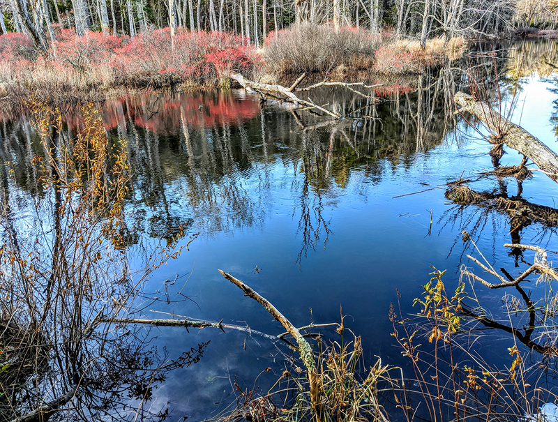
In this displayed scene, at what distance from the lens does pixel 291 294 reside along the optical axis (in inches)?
169

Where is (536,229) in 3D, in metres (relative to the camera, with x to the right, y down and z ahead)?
(3.44, 0.24, 5.34)

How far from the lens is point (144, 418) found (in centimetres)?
298

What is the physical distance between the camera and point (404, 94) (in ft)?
51.2

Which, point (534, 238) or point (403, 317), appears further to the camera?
point (534, 238)

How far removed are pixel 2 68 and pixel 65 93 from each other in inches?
129

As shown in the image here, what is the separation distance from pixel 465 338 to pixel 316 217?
285 centimetres

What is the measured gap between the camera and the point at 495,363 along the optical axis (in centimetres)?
326

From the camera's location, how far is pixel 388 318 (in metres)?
3.86

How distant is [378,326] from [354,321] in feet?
0.73

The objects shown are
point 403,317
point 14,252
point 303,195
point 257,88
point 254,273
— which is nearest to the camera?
point 14,252

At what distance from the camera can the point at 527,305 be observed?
3889mm

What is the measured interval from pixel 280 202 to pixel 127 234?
2.41 metres

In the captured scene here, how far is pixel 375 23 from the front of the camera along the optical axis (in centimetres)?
2716

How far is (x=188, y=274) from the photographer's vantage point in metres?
4.79

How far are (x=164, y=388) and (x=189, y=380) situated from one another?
199mm

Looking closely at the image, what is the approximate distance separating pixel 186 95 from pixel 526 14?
39069mm

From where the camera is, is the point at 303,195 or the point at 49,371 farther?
the point at 303,195

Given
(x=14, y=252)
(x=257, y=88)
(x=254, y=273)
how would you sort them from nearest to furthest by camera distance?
(x=14, y=252)
(x=254, y=273)
(x=257, y=88)

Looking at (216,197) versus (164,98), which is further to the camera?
(164,98)

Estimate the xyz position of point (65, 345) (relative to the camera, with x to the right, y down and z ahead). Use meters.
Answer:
(-1.73, 1.09, 3.22)

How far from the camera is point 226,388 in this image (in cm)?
321

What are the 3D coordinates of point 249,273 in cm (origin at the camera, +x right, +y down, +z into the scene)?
(-35, 74, 472)
